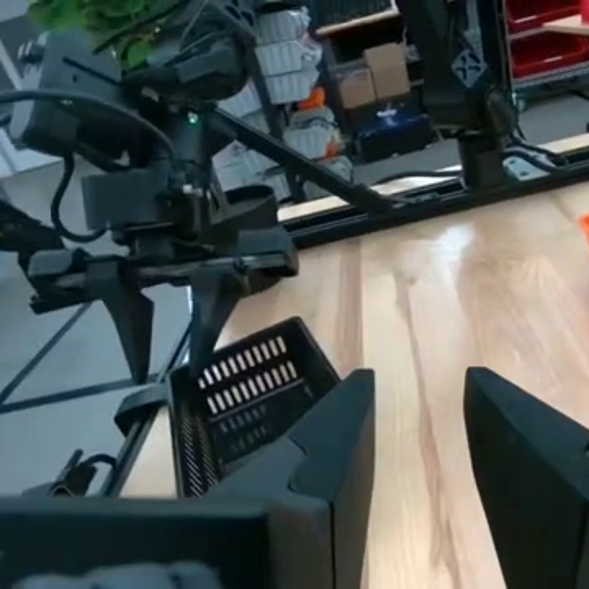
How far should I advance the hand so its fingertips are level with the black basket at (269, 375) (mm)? Around 282 mm to go.
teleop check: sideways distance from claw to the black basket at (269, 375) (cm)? From here, 8.9 cm left.
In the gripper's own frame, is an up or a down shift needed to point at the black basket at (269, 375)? You'd move down.
